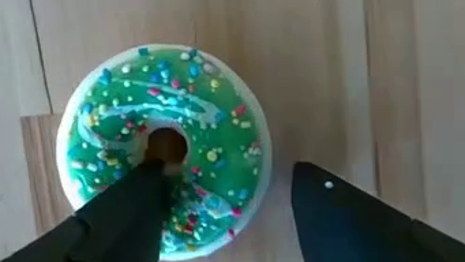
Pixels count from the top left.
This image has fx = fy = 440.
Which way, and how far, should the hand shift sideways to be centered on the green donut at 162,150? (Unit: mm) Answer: 17 mm to the left, roughly.
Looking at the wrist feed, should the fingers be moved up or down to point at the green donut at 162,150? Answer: I'd say up.
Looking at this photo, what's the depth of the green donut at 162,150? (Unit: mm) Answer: Maybe 94 mm.
